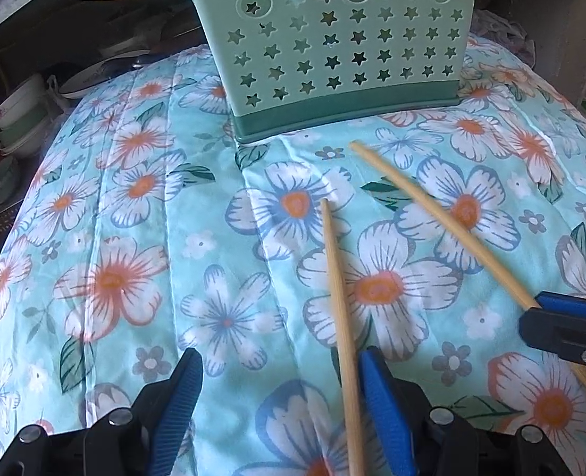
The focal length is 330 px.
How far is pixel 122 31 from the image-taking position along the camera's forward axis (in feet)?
1.82

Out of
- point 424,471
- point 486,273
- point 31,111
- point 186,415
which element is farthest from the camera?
point 31,111

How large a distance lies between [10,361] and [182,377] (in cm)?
13.2

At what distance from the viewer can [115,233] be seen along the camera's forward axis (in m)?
0.17

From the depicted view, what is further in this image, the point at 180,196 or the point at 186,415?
the point at 180,196

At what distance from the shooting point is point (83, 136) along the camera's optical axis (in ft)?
0.82

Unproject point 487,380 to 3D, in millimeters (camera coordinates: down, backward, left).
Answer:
(55, -106, -80)

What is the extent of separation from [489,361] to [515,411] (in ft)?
0.08

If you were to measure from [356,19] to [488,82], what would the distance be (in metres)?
0.15

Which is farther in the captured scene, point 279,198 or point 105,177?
point 105,177

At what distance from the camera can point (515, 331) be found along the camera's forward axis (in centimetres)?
11.5

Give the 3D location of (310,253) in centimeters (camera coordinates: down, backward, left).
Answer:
(0.7, -15.2, -0.8)

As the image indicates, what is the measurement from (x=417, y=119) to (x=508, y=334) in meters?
0.15

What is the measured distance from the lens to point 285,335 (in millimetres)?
132

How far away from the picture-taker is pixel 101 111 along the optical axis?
11.04 inches

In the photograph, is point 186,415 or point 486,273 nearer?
point 186,415

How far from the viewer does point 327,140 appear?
0.20 meters

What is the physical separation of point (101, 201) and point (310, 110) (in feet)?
0.51

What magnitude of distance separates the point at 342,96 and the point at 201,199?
11.9 cm

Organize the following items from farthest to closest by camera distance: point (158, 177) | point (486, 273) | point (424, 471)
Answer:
point (158, 177)
point (486, 273)
point (424, 471)

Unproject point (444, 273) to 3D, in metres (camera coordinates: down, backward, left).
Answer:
(0.015, -0.134, -0.068)

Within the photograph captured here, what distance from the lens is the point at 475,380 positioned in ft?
0.35

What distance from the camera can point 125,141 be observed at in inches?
9.06
